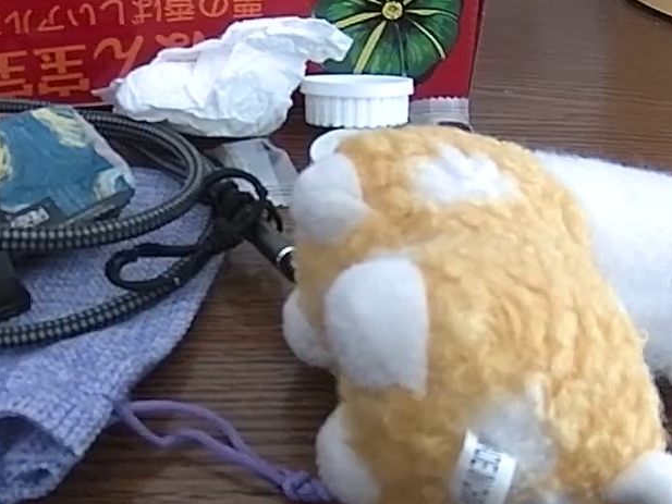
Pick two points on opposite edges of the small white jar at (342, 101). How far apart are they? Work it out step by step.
Physical size ≈ 3.8 cm
Opposite edges: (303, 101), (410, 101)
Apparent size = 410 - 303 = 107 px
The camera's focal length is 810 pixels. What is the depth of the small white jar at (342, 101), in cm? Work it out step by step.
Depth = focal length × physical size / apparent size = 810 × 3.8 / 107 = 28.8 cm
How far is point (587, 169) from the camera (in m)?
0.166
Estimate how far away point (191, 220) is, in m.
0.239
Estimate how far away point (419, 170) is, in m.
0.134
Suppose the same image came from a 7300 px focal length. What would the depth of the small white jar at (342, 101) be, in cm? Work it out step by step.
Depth = focal length × physical size / apparent size = 7300 × 3.8 / 107 = 259.3 cm
